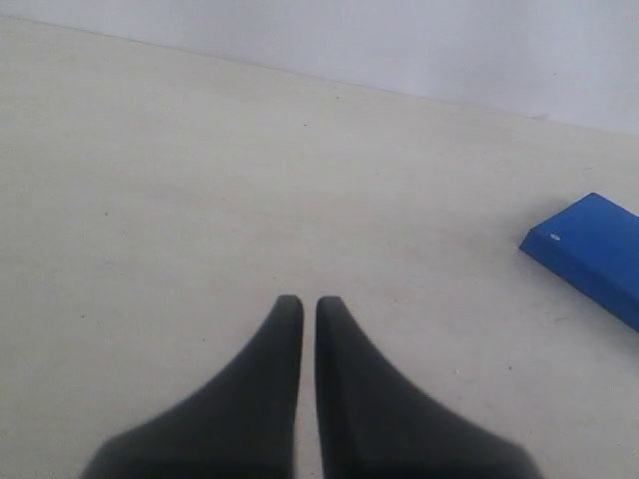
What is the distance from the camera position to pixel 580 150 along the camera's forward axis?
603 mm

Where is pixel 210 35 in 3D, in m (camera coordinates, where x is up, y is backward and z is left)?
(0.223, -0.606, 0.132)

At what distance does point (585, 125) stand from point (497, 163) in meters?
0.221

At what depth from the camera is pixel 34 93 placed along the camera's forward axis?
48.1 centimetres

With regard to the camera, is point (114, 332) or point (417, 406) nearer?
point (417, 406)

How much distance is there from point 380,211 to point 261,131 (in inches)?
6.24

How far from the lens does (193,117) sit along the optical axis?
0.500 metres

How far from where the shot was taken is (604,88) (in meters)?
0.640

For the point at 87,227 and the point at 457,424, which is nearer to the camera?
the point at 457,424

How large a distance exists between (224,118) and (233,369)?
458 millimetres

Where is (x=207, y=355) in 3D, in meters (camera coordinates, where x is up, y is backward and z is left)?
(-0.081, -0.287, 0.064)

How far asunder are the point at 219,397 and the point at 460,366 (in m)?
0.273

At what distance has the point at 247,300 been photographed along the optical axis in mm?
324

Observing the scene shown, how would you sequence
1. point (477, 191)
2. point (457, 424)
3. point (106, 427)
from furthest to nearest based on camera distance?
point (477, 191)
point (106, 427)
point (457, 424)

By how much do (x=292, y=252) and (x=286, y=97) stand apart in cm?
26.7

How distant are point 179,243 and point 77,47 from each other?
0.358m

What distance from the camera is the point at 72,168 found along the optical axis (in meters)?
0.402

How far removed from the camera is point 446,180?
0.491 metres

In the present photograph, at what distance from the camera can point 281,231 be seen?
1.262ft

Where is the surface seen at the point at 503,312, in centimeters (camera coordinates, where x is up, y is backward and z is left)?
(-6.9, -35.9, -13.5)

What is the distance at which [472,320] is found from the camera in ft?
1.138

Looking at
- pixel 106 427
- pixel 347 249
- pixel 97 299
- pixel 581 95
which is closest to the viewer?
pixel 106 427

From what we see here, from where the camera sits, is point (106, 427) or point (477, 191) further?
point (477, 191)
